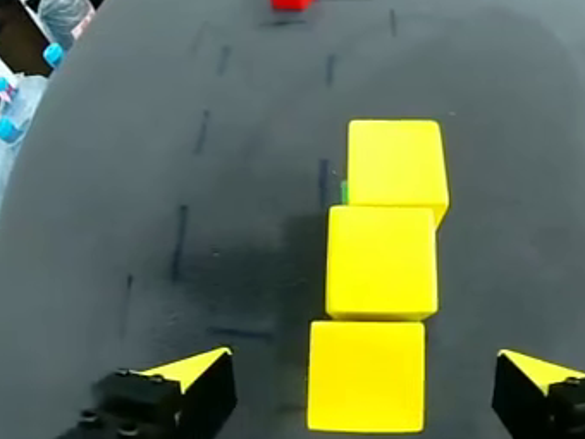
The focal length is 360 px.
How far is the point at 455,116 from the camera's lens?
0.209m

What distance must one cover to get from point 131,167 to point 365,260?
0.651ft

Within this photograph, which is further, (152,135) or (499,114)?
(152,135)

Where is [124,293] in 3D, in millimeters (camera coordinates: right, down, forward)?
(-105, 44, 203)

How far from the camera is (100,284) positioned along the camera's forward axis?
0.682ft

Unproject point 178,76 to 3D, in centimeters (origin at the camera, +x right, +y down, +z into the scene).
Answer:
(-9.4, -11.1, 26.2)

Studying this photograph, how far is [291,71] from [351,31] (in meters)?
0.060

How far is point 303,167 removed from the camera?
0.695 ft

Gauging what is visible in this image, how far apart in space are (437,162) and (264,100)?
0.161 m

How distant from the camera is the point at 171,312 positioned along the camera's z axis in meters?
0.194

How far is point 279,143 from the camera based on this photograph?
221 mm

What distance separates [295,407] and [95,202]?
0.187m

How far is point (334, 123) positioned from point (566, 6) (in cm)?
29.0

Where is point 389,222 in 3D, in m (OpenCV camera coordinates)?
(0.027, 0.001, 0.099)

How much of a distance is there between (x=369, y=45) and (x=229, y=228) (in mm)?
164

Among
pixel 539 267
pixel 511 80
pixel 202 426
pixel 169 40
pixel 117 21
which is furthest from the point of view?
pixel 117 21

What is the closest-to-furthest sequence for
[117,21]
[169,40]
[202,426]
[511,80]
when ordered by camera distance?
[202,426], [511,80], [169,40], [117,21]

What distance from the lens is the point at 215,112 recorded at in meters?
0.240

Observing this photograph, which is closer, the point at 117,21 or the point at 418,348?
the point at 418,348

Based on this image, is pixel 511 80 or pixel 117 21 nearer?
pixel 511 80

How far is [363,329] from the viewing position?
99 millimetres

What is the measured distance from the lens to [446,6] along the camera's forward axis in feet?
0.824

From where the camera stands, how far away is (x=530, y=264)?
6.58 inches
